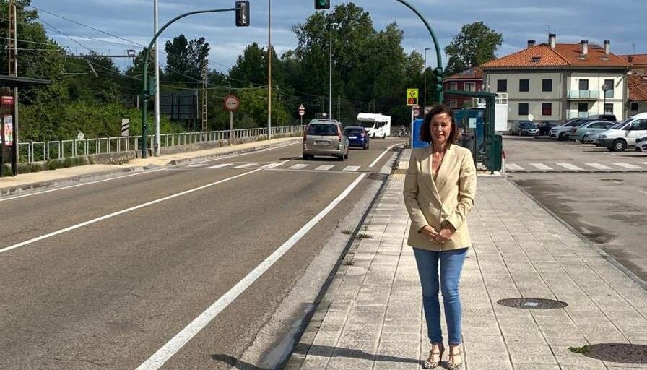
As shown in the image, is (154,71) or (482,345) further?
(154,71)

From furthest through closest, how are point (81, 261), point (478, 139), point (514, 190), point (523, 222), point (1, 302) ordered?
point (478, 139), point (514, 190), point (523, 222), point (81, 261), point (1, 302)

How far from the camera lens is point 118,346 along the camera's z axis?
6629 mm

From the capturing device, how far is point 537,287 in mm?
8766

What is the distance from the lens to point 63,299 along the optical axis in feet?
27.3

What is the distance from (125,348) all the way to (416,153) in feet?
8.62

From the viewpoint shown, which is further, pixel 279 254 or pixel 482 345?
pixel 279 254

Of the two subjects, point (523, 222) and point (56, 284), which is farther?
point (523, 222)

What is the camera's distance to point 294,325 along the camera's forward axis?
757 centimetres

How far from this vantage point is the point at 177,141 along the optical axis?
1780 inches

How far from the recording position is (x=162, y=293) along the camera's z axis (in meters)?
8.70

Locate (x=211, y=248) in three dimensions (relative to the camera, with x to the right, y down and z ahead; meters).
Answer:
(-1.50, 0.85, 11.74)

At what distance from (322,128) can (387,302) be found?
2963 cm

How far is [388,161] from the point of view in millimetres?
37844

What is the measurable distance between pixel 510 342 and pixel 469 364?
2.41 ft

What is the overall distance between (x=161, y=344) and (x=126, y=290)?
7.26 feet

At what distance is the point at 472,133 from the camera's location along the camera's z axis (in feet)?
95.4

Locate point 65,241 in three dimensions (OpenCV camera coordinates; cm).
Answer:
(-357, 78, 1220)

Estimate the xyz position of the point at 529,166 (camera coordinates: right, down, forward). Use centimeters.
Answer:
(776, -69, 3319)

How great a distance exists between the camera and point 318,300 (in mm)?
8648

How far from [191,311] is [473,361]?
297 cm

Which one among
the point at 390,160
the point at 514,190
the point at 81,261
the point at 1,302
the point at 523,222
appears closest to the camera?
the point at 1,302

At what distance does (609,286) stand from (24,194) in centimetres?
1546
